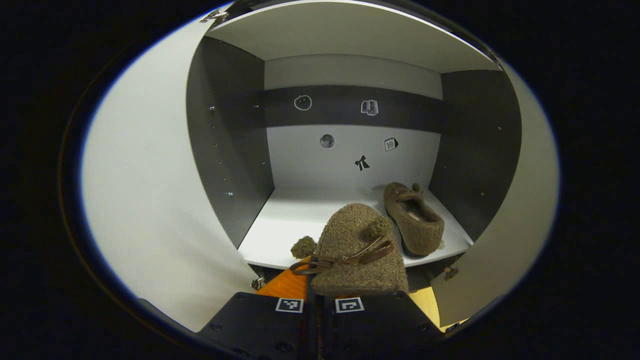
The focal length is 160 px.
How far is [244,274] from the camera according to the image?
230 millimetres

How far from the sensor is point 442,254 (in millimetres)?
209

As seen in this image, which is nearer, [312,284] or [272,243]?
[312,284]

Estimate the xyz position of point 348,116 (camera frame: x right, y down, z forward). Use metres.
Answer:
(0.073, -0.186, 0.369)

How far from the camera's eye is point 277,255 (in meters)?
0.249

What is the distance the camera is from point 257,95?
1.006 ft

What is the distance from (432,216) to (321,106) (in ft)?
1.212

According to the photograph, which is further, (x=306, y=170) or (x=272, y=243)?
(x=306, y=170)

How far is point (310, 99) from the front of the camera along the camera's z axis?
348 mm

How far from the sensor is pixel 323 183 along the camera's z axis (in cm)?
47.2

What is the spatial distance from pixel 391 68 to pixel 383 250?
45.7 centimetres

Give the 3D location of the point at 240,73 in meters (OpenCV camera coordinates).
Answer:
(-0.151, -0.234, 0.210)

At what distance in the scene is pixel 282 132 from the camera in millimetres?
396

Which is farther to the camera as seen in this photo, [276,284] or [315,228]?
[315,228]

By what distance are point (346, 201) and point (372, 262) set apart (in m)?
0.325

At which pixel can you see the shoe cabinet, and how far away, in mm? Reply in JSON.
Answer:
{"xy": [225, 150], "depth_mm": 224}

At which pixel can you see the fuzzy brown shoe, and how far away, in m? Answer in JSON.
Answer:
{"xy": [356, 250], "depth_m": 0.108}

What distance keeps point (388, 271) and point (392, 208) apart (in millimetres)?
248

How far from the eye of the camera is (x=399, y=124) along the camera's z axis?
0.367 m
